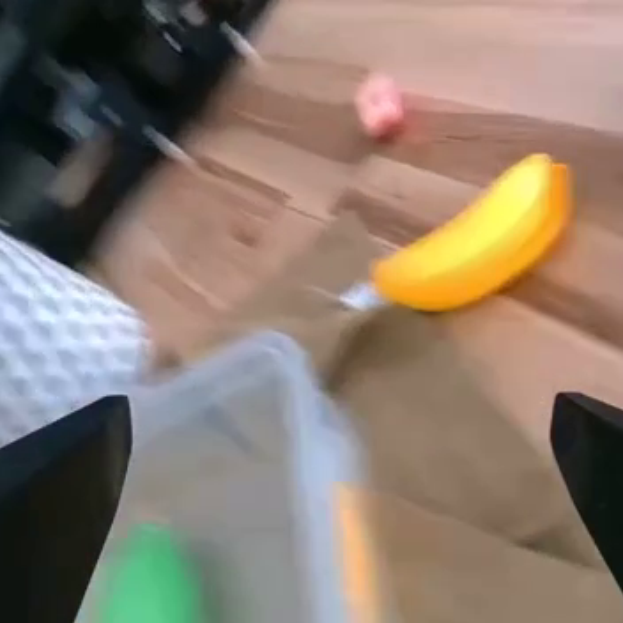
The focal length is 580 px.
Q: To measure how far the banana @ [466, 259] is from the gripper, holding the tape's zero end at the banana, which way would the tape run as seen from the camera, left or right? Return JSON.
A: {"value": "left"}
Q: After mirroring the image left-to-right, is the banana on the left or right side? Return JSON.
A: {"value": "left"}
